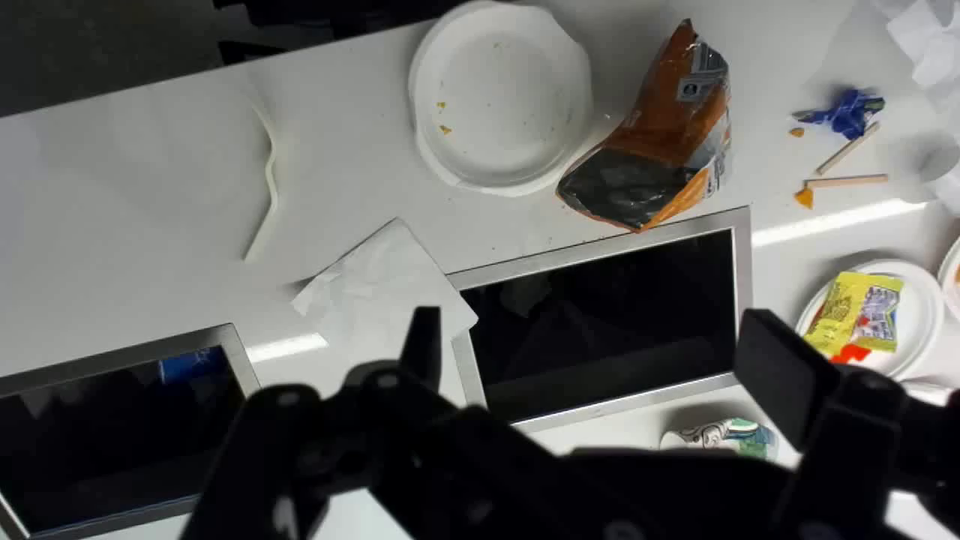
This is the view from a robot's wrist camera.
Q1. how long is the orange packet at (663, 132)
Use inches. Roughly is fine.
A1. 6 in

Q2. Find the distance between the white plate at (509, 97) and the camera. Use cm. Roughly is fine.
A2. 44 cm

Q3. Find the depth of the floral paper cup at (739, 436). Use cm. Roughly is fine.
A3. 54 cm

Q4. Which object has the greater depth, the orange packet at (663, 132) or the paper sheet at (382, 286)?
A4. The paper sheet

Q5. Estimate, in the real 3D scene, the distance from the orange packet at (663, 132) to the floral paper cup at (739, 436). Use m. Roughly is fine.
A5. 0.34 m

